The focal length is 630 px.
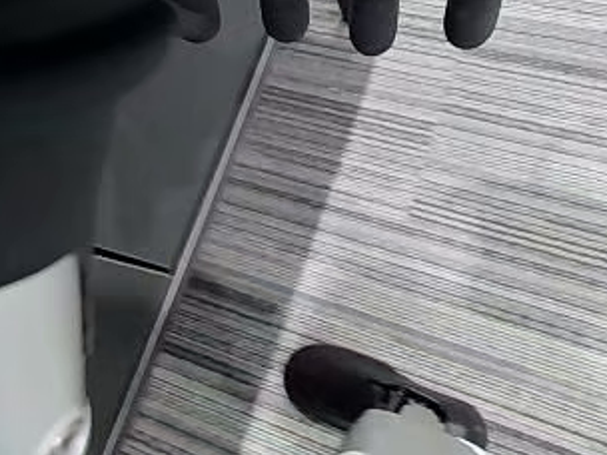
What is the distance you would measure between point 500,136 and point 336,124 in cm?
16.5

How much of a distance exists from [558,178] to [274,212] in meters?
0.277

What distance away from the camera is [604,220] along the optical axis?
561 mm

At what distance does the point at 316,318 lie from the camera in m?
0.607

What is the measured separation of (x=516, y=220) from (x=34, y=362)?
0.548 metres

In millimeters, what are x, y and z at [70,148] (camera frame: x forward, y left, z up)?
(71, 26, 9)

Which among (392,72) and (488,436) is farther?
(392,72)

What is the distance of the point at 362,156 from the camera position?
2.079 ft

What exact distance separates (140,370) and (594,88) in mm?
479

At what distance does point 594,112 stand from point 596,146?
0.035m

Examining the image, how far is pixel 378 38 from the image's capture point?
0.200m

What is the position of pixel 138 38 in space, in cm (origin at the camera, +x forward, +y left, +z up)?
(6.8, 1.8, 2.1)

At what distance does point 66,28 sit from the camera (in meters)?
0.062

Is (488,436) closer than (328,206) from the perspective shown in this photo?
Yes

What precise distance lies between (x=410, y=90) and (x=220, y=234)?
9.68 inches

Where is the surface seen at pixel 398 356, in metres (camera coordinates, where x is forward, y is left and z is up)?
(0.579, -0.086, -0.117)

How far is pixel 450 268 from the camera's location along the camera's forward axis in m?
0.586

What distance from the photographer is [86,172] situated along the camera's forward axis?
0.076 meters

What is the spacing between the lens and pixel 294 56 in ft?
2.238

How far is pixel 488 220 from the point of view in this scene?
587 millimetres
